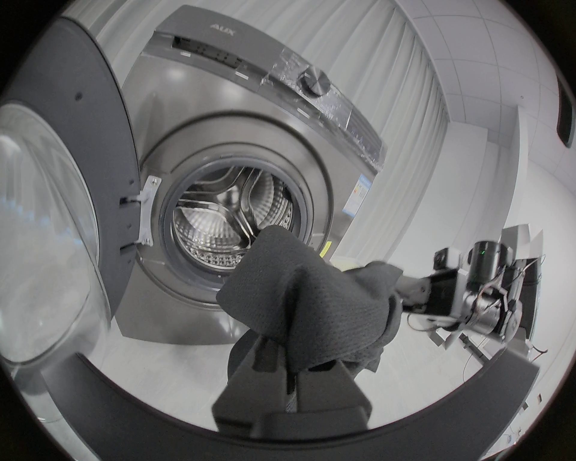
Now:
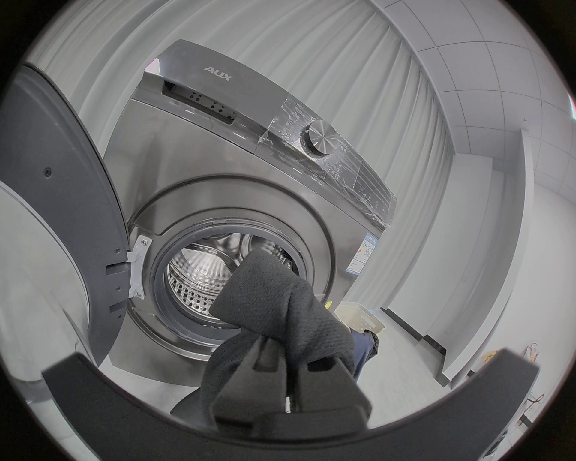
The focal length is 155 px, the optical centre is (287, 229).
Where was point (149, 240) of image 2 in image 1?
[159, 180]
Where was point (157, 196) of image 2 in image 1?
[166, 135]
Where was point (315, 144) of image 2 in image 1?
[310, 86]
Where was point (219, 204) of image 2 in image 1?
[225, 140]
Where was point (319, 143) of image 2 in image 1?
[314, 85]
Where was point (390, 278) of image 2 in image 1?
[384, 239]
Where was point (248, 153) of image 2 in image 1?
[252, 92]
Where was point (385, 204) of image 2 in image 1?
[376, 148]
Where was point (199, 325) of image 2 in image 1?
[206, 274]
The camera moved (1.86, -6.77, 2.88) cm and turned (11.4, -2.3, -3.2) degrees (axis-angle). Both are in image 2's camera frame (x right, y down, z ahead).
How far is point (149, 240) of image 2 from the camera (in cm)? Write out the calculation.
Match in image 1: (159, 180)
Lens distortion: too large to triangulate
Depth ≈ 20.0 cm
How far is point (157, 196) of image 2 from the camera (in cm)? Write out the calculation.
Match in image 1: (166, 135)
Lens distortion: too large to triangulate
Depth ≈ 18.5 cm
